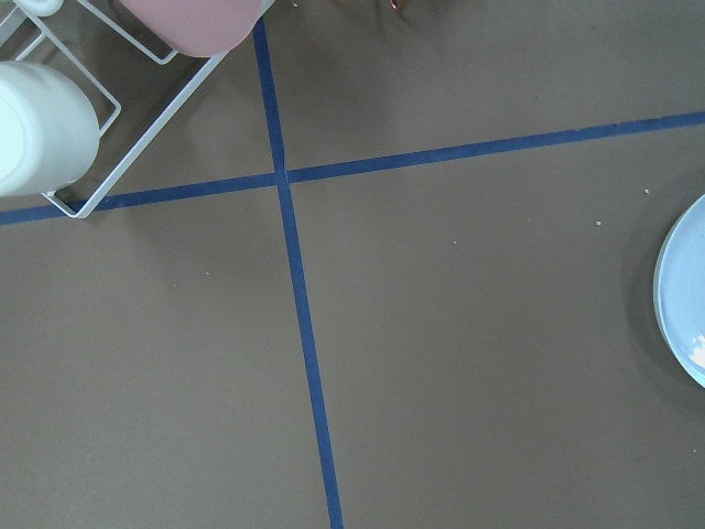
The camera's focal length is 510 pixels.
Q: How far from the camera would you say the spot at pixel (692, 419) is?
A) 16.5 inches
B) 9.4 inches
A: A)
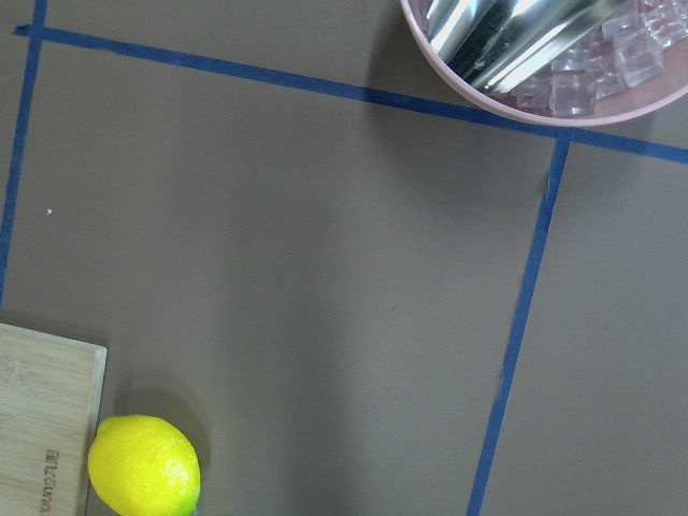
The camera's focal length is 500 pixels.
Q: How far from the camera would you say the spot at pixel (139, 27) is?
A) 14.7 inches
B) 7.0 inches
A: A)
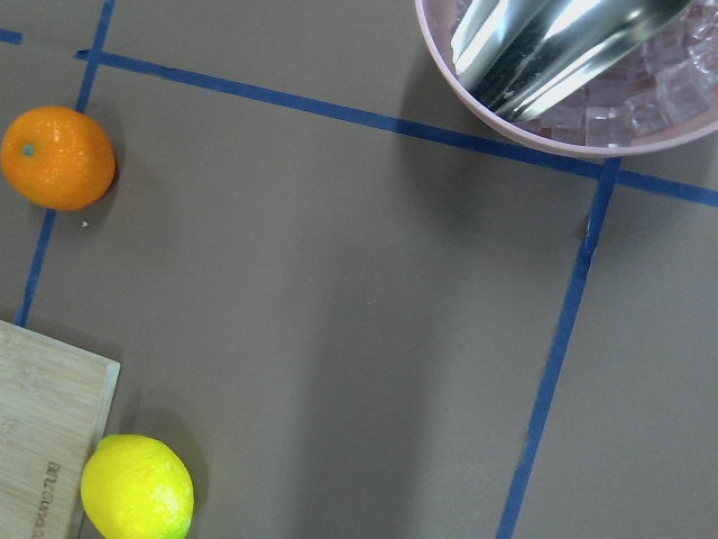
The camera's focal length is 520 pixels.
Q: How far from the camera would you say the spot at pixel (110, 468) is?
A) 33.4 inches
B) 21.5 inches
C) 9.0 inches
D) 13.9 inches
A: D)
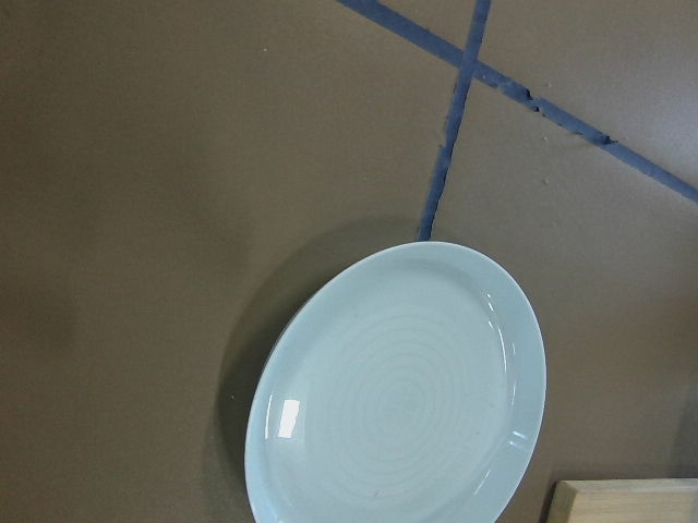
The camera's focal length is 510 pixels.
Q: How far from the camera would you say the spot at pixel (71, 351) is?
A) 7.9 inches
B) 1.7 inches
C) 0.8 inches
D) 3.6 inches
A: A)
